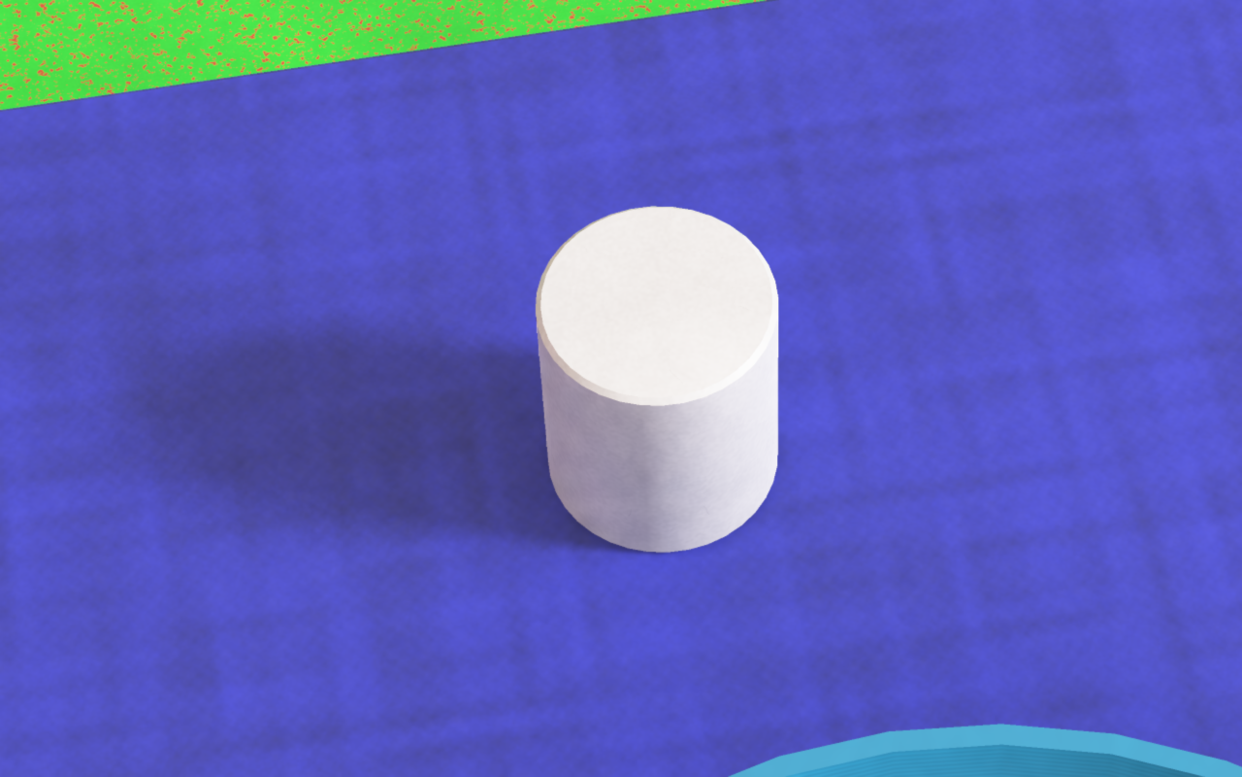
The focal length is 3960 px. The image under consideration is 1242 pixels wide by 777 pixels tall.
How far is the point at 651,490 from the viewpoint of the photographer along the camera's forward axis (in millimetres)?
563

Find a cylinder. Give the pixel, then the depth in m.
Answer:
[659,377], 0.546 m

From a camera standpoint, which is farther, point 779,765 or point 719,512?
point 719,512

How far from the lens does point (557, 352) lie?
0.549m

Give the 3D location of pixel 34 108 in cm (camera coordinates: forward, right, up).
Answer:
(62.7, -9.3, 4.4)

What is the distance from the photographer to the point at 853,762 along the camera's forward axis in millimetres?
509

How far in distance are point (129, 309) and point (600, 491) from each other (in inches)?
3.36

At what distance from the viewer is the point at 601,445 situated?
21.92 inches

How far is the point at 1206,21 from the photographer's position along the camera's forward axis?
0.629 metres

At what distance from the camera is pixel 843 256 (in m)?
0.606

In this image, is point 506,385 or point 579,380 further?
point 506,385

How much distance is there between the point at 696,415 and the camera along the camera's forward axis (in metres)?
0.548

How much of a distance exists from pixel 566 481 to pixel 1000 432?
6.6cm

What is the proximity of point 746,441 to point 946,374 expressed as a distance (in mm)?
45

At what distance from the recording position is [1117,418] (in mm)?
588

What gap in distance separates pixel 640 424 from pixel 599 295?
0.064 feet

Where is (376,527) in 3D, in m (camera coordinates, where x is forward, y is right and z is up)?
(0.581, -0.036, -0.020)

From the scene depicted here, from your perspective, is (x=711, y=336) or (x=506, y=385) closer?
(x=711, y=336)
